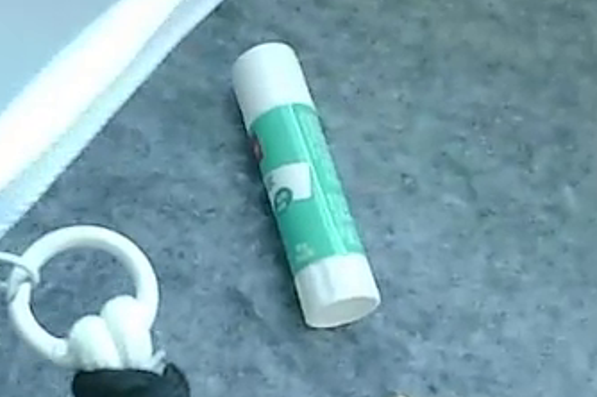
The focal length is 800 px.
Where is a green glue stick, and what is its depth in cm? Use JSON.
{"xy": [335, 283], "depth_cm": 20.6}
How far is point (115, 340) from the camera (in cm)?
11.8
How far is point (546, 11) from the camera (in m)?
0.28
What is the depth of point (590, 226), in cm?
24.0
